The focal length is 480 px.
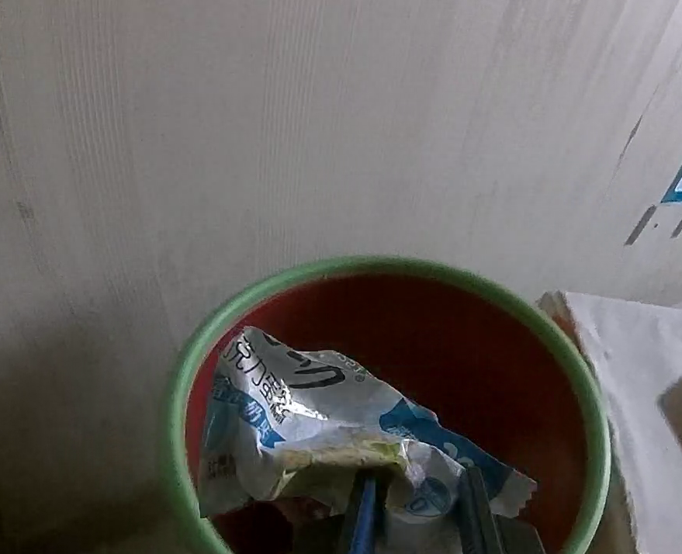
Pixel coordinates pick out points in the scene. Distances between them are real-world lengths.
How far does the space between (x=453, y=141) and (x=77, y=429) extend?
427 mm

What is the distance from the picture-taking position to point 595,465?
0.22 metres

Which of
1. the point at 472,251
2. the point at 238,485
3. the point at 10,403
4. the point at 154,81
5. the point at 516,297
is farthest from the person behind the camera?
the point at 472,251

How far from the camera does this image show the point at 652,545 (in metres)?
0.20

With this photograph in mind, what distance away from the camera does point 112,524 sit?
54.2 centimetres

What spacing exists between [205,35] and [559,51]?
0.925ft

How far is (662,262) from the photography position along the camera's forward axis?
81.7 centimetres

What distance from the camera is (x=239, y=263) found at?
372 millimetres

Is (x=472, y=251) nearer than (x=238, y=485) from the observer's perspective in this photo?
No

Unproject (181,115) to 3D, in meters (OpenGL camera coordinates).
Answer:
(-0.098, 0.100, -0.269)

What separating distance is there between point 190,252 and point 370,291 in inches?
5.37

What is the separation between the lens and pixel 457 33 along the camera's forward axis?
305 millimetres

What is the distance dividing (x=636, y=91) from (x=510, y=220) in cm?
20.8

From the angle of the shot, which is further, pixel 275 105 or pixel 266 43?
pixel 275 105

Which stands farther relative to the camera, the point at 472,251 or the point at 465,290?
the point at 472,251

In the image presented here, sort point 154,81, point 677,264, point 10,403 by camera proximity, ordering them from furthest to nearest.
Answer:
point 677,264 > point 10,403 > point 154,81

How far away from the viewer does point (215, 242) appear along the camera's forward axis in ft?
1.14

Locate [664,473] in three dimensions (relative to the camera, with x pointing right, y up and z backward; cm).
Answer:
(21.1, -12.3, -24.2)

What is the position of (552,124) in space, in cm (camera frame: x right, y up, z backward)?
(19.3, 15.4, -41.1)

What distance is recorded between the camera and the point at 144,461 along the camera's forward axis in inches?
18.98

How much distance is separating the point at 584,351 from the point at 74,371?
402mm

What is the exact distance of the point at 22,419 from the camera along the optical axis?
35.0cm

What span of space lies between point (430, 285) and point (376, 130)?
123 millimetres
